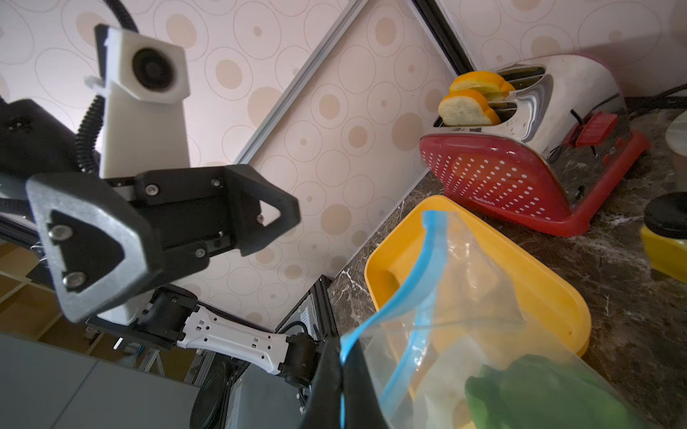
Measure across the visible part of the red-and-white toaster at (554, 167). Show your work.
True size ~ 19.7 cm
Edge pixels: (502, 101), (592, 215)
Apparent size = sqrt((592 - 502)**2 + (215 - 101)**2) = 145 px
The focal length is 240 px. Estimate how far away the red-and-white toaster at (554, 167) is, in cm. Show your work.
Depth = focal length * true size / apparent size = 240 * 19.7 / 145 = 32.6 cm
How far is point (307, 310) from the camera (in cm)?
78.8
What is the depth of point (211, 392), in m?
1.315
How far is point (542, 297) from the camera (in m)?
0.348
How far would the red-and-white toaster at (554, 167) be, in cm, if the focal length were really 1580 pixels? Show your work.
Depth = focal length * true size / apparent size = 1580 * 19.7 / 145 = 214.7 cm
